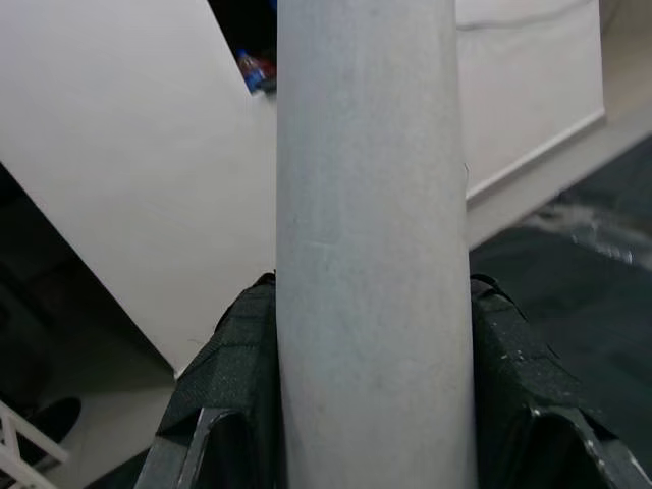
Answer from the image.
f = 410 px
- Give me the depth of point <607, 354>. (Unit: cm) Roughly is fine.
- The camera is 29 cm from point <607, 354>.
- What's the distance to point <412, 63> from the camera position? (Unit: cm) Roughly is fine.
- 6 cm, roughly.
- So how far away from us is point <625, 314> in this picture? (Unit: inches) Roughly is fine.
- 12 in or so.
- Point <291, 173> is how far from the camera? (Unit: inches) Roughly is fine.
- About 3 in from the camera.
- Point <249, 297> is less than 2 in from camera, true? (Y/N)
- N.
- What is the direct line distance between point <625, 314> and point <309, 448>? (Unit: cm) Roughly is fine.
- They're about 33 cm apart.
